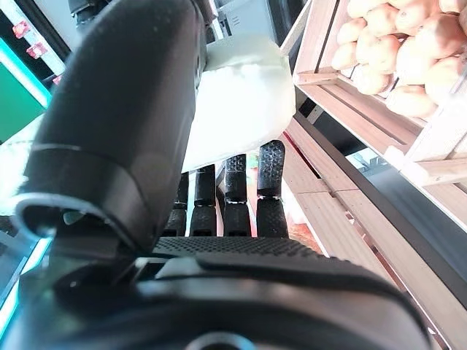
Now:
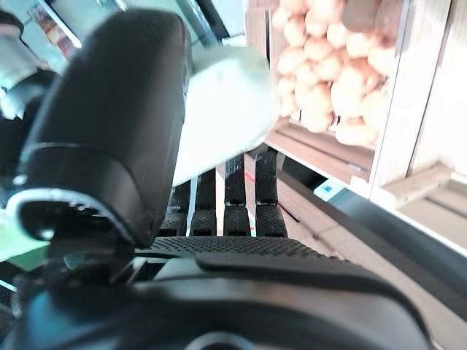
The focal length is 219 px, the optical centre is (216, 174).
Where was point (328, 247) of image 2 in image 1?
[342, 205]
